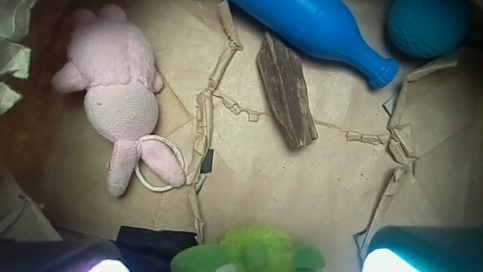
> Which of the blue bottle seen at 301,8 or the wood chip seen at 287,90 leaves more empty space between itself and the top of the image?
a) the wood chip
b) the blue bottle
a) the wood chip
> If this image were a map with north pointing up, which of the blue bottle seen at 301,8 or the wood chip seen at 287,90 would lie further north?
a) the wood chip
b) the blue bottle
b) the blue bottle
